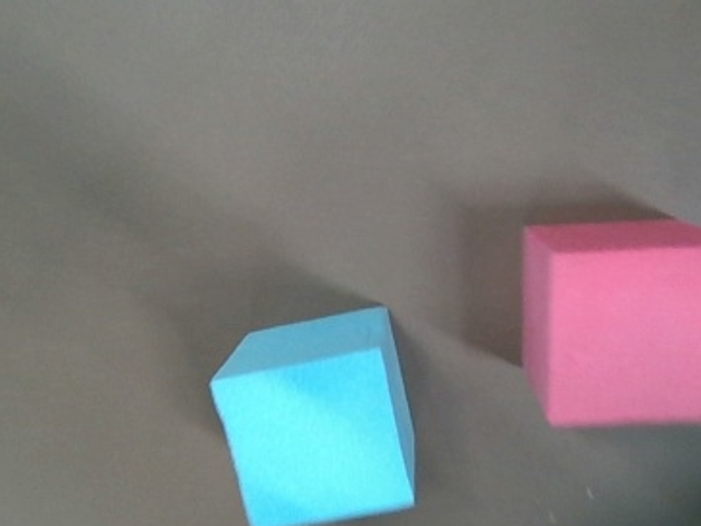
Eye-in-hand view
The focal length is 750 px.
Of the point at (501, 157) and the blue block near (316, 417), which lies nearer to the camera?
Answer:
The blue block near (316, 417)
Camera distance of the point at (93, 395)?
Answer:
31.7 cm
Is the point at (170, 284) in excess of 65 cm from the lens?
Answer:
No
how far is the point at (501, 157) from the blue block near (316, 417) in real life
Answer:
12.1 cm
